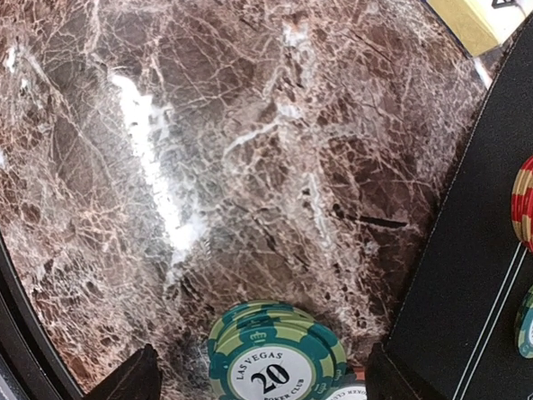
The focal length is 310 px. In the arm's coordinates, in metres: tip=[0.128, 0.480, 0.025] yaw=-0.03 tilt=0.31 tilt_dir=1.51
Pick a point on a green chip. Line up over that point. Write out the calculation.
Green chip: pixel (271, 371)
Going straight down, the gripper lands at: (263, 367)
Gap right in the picture ≈ 0.003 m
Gap up in the picture ≈ 0.004 m
Picture right, in the arm's axes = (cos(yaw), sin(yaw)) = (cos(-0.03), sin(-0.03)) = (1.000, -0.030)
Picture up, in the arm's axes = (-sin(yaw), cos(yaw)) = (0.030, 1.000)
Move = gap right · picture right + gap up · picture up = 0.003 · (1.000, -0.030) + 0.004 · (0.030, 1.000) = (0.003, 0.004) m
Goal = tip + move = (0.128, 0.480) + (0.003, 0.004) = (0.131, 0.484) m
Length of the move = √(0.003² + 0.004²) = 0.005 m
Lined up already (within 0.02 m)? 0.005 < 0.02, so yes
